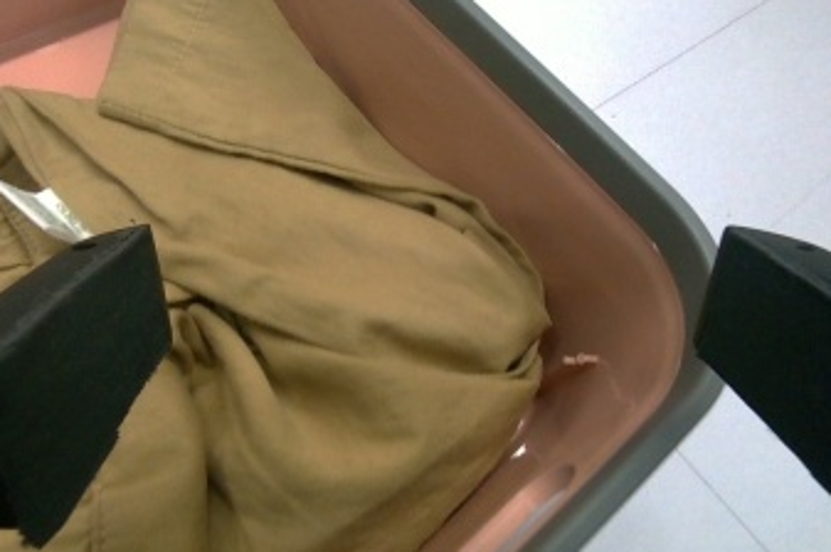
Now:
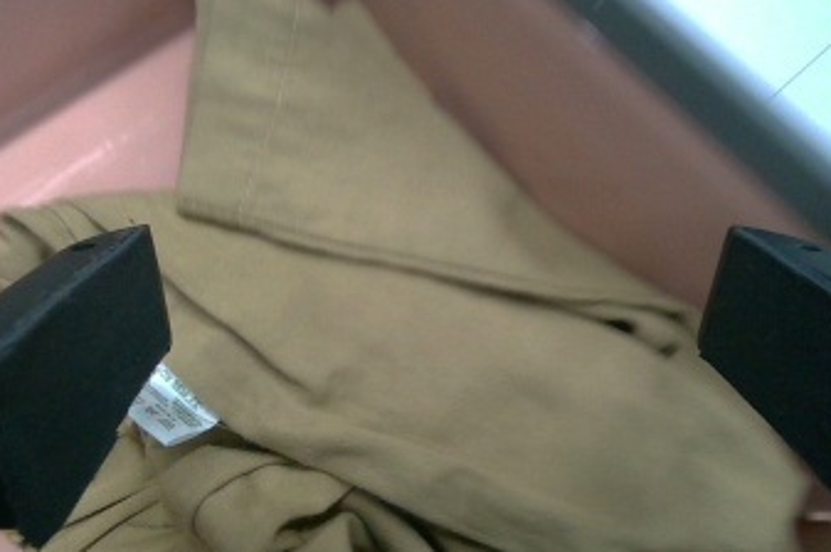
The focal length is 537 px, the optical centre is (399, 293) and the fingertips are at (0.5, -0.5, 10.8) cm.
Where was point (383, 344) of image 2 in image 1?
[235, 202]
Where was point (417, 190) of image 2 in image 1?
[285, 111]
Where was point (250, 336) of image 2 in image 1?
[135, 190]
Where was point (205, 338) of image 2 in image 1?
[100, 188]
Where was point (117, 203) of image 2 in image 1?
[49, 97]
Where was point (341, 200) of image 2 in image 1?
[226, 114]
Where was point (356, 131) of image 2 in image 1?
[246, 70]
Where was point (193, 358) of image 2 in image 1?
[86, 199]
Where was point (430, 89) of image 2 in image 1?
[311, 54]
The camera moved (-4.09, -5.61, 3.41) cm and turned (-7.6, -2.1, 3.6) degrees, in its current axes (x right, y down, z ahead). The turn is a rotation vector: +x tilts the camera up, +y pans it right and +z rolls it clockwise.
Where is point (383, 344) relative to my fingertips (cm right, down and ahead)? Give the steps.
Same point in image 1: (235, 202)
Lens distortion: small
Without the rotation = (235, 202) rotated by (7.6, 2.1, -3.6) degrees = (244, 138)
Disparity in y = 138 - 344 = -206 px
Pixels from centre = 138 - 293 = -155 px
Depth = (focal length × move down - pixels from centre × move ahead) / disparity = (537 × (-5.61) - (-155) × 3.41) / (-206) = (-3012.57 - (-528.55)) / (-206) = -2484.02 / (-206) = 12.1 cm
Right of the camera = (x - centre x) × depth / focal length = (383 - 399) × 12.1 / 537 = -0.4 cm
Down from the camera = (y - centre y) × depth / focal length = (344 - 293) × 12.1 / 537 = 1.1 cm
Offset = (right, down, depth) - fingertips = (-0.4, 1.1, 12.1) - (0.5, -0.5, 10.8) = (-0.9, 1.6, 1.3) cm
Between the fingers? no
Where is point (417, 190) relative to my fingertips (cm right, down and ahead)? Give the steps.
Same point in image 1: (285, 111)
Lens distortion: small
Without the rotation = (285, 111) rotated by (7.6, 2.1, -3.6) degrees = (286, 37)
Disparity in y = 37 - 190 = -153 px
Pixels from centre = 37 - 293 = -256 px
Depth = (focal length × move down - pixels from centre × move ahead) / disparity = (537 × (-5.61) - (-256) × 3.41) / (-153) = (-3012.57 - (-872.96)) / (-153) = -2139.61 / (-153) = 14.0 cm
Right of the camera = (x - centre x) × depth / focal length = (417 - 399) × 14.0 / 537 = 0.5 cm
Down from the camera = (y - centre y) × depth / focal length = (190 - 293) × 14.0 / 537 = -2.7 cm
Offset = (right, down, depth) - fingertips = (0.5, -2.7, 14.0) - (0.5, -0.5, 10.8) = (0.0, -2.2, 3.2) cm
Between the fingers? no
